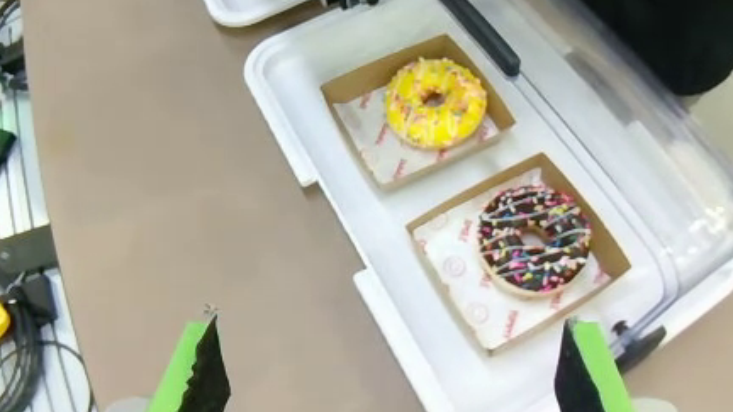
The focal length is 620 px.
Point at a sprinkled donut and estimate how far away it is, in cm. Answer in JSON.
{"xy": [526, 270], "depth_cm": 46.3}
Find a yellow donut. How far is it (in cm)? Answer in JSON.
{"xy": [436, 100], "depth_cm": 56.5}
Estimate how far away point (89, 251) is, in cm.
55.9
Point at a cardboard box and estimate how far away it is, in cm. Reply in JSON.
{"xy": [353, 95], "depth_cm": 60.3}
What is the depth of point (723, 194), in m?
0.344
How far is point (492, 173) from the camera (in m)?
0.517
